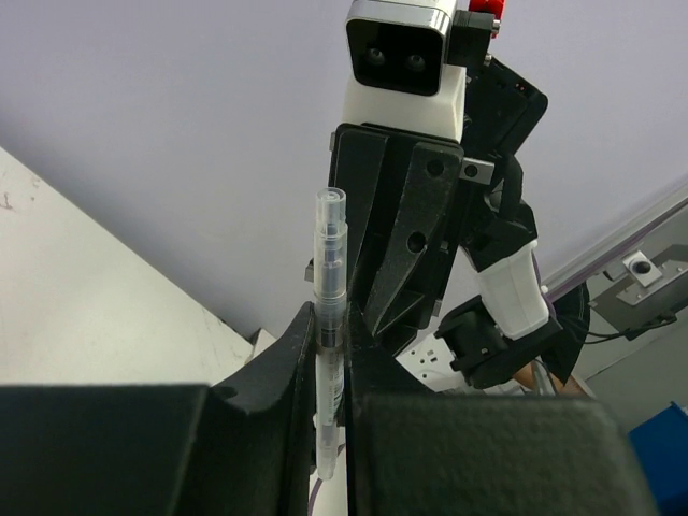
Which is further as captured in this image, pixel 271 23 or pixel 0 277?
pixel 271 23

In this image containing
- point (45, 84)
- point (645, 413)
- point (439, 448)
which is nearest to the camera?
point (439, 448)

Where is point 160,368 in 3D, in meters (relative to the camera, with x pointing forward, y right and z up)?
(0.599, -0.273, -0.154)

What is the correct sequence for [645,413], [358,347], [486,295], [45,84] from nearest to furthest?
[358,347] < [486,295] < [45,84] < [645,413]

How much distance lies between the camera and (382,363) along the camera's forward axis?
0.309ft

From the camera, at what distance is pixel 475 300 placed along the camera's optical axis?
0.538m

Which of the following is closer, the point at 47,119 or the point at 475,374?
the point at 475,374

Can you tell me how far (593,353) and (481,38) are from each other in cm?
305.2

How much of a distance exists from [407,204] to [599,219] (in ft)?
2.257

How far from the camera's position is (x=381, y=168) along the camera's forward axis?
0.189m

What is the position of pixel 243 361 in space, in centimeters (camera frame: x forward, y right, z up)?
(74.9, -19.2, -18.0)

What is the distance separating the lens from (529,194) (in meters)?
0.708

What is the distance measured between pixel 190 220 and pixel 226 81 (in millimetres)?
247

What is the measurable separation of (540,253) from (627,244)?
144 mm

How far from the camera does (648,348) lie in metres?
2.654

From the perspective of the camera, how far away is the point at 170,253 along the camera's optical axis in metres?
0.769

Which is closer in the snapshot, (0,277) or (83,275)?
(0,277)

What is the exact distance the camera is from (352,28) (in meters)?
0.168

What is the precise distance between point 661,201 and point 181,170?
2.690 feet

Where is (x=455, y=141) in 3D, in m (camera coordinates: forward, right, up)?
(0.199, 0.050, 0.057)

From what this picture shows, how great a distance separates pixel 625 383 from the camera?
2618mm

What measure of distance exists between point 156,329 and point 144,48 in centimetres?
42.3

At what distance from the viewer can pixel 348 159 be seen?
191mm
